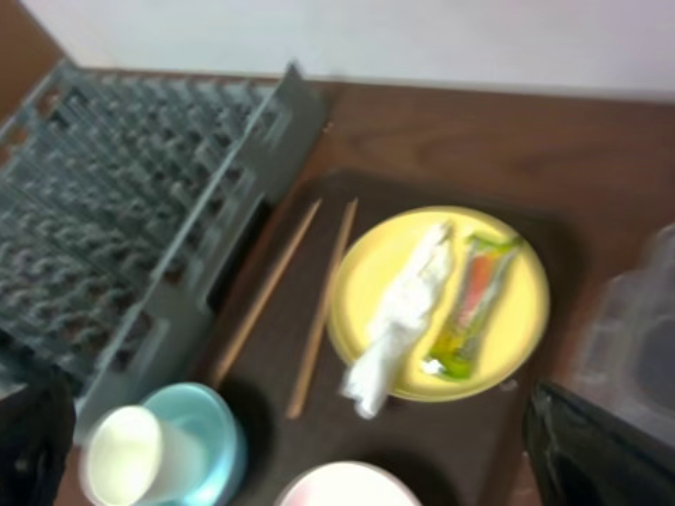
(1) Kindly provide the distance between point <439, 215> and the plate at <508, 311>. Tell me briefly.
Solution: About 11.2 cm.
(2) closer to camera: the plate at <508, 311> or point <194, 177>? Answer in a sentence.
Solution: The plate at <508, 311> is closer to the camera.
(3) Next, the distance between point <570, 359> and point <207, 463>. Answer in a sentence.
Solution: The distance is about 30.8 cm.
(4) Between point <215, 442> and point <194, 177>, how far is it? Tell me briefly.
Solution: Estimated: 35.9 cm.
